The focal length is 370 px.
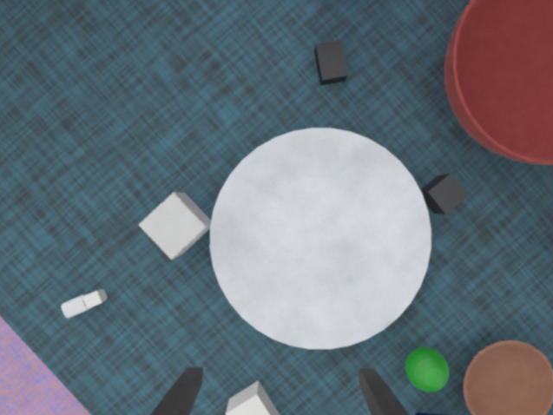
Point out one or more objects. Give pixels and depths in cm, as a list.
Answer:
- bowl (510, 381): 40.5 cm
- cube (443, 194): 37.5 cm
- block (175, 224): 36.1 cm
- ball (426, 369): 36.9 cm
- plate (320, 238): 40.3 cm
- plug (83, 303): 39.3 cm

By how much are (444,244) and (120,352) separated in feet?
1.23

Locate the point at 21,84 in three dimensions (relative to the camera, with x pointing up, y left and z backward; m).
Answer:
(0.132, 0.275, -0.406)

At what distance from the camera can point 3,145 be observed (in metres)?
0.41

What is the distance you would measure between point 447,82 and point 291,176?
17.6 centimetres

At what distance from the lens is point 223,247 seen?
0.39 metres

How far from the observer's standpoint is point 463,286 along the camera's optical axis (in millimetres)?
407

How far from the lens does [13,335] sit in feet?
3.84

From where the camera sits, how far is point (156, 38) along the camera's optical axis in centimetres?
40.4

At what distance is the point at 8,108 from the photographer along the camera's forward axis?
0.41 meters

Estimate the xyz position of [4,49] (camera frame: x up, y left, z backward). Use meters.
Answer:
(0.169, 0.292, -0.405)

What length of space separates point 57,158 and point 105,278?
0.459 feet

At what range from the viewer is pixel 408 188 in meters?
0.38

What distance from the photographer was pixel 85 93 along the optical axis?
1.331 feet

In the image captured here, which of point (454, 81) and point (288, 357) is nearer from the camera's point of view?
point (454, 81)

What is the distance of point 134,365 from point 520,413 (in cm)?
42.4
